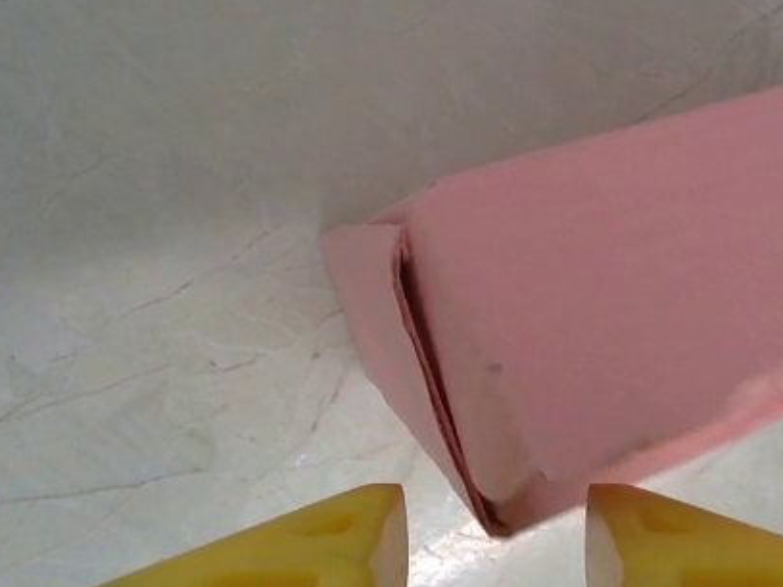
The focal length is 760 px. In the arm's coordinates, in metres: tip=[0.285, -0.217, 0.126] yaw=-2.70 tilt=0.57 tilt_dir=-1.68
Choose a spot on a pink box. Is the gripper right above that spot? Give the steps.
Pink box: pixel (592, 309)
Going straight down, the gripper lands at: (361, 386)
Gap right in the image ≈ 0.009 m
Gap up in the image ≈ 0.027 m
Image right, in the arm's axes = (cos(yaw), sin(yaw)) = (cos(-2.70), sin(-2.70)) = (-0.904, -0.427)
Image up, in the arm's axes = (-sin(yaw), cos(yaw)) = (0.427, -0.904)
Move = gap right · image right + gap up · image up = 0.009 · (-0.904, -0.427) + 0.027 · (0.427, -0.904) = (0.003, -0.028) m
Target = tip + move = (0.285, -0.217) + (0.003, -0.028) = (0.288, -0.245) m
Length of the move = √(0.003² + (-0.028)²) = 0.028 m
Lined up (within 0.02 m)? 0.028 ≥ 0.02, so no
